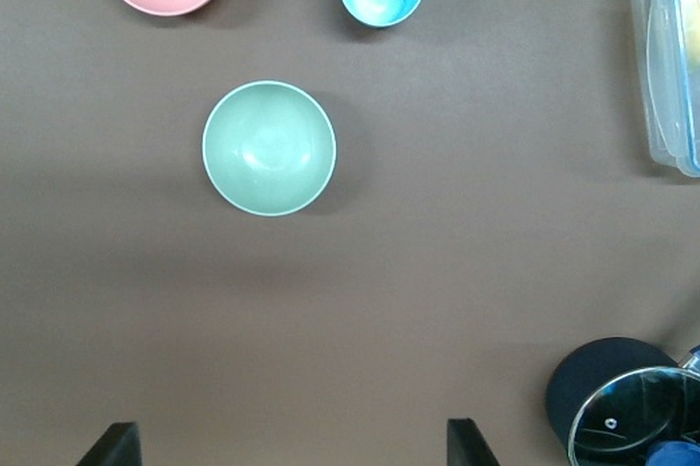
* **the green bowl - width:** 135 millimetres.
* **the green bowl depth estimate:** 569 millimetres.
